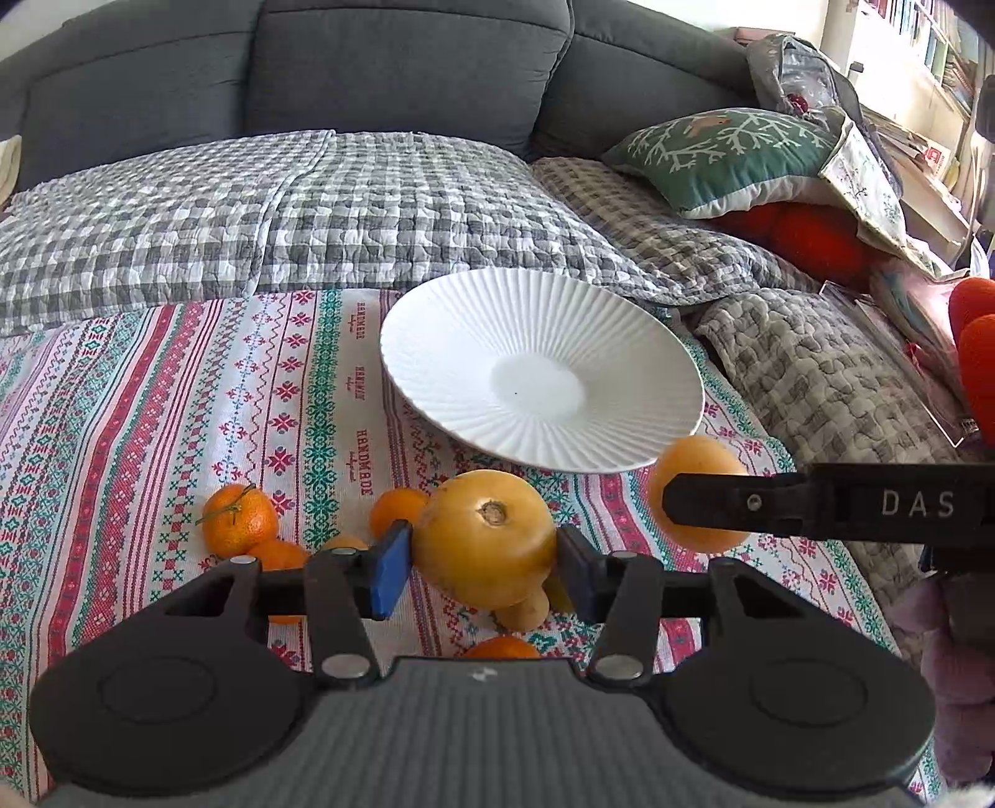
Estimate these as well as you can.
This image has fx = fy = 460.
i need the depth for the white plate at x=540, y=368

332 mm.

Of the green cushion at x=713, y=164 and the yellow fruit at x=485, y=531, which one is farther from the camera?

The green cushion.

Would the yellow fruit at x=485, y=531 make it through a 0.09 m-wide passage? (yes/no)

Yes.

